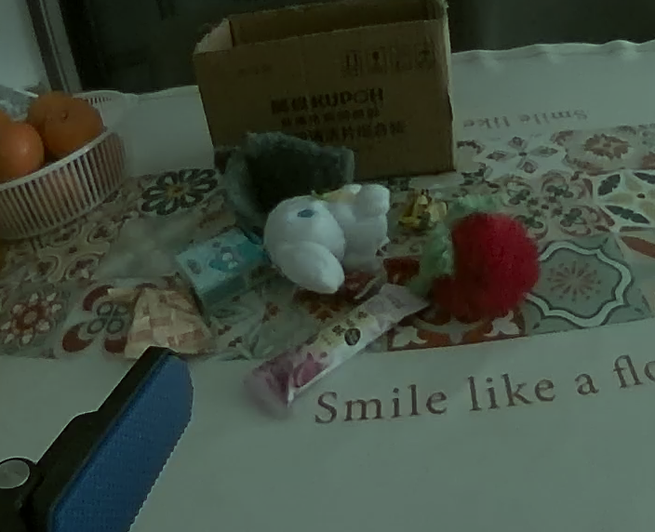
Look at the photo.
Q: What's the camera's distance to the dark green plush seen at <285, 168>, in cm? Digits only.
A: 49.9
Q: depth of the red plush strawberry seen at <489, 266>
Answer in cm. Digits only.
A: 36.6
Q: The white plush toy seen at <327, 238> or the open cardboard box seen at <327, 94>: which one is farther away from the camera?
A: open cardboard box
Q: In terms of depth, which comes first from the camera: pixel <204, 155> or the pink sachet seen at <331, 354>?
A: pink sachet seen at <331, 354>
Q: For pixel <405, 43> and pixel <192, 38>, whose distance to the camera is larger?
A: pixel <192, 38>
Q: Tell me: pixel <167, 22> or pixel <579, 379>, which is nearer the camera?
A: pixel <579, 379>
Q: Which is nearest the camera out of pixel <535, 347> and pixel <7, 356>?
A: pixel <535, 347>
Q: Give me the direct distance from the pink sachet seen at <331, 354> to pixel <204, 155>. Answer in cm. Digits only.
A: 39.5
